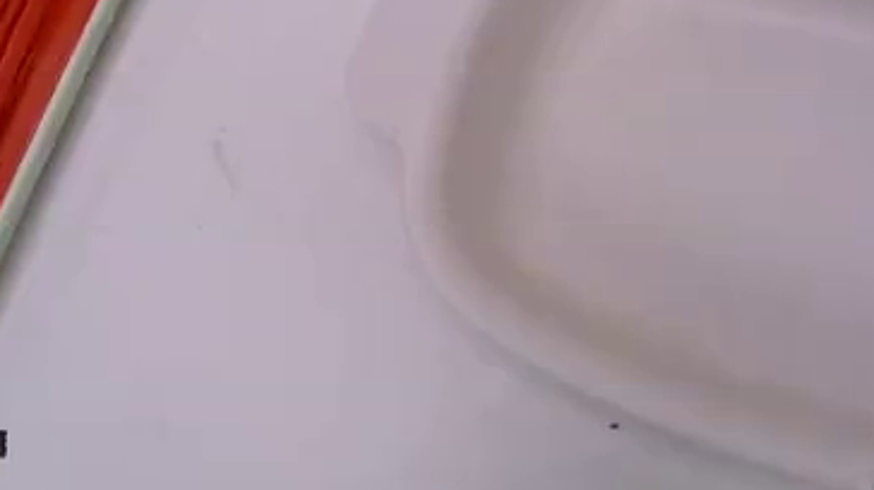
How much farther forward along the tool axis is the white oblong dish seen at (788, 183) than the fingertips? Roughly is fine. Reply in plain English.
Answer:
The forward offset of the white oblong dish seen at (788, 183) from the gripper's fingertips along the tool axis is 6 inches.
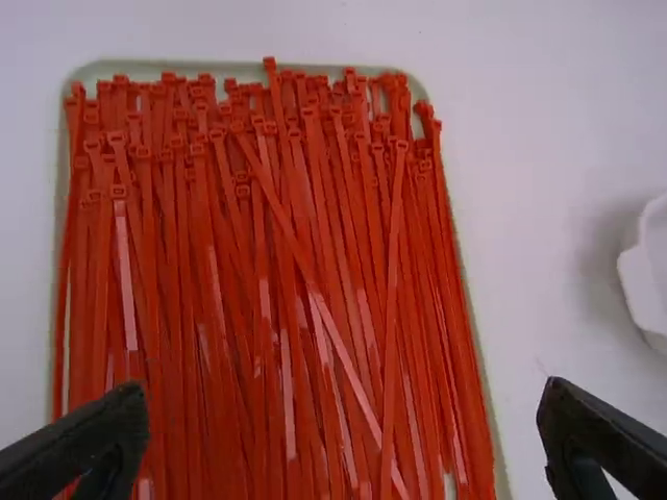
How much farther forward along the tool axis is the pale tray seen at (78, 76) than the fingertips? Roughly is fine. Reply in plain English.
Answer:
The forward offset of the pale tray seen at (78, 76) from the gripper's fingertips along the tool axis is 9 inches.
